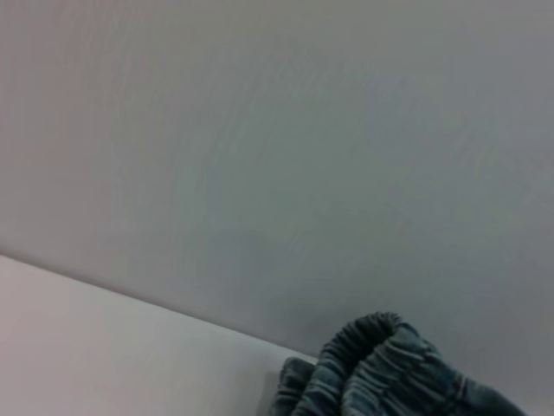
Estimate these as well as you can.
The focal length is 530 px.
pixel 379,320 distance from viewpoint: 26 cm
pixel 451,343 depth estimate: 33 cm
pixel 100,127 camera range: 25 cm
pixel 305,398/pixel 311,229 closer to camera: pixel 305,398
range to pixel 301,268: 30 cm
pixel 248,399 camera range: 30 cm
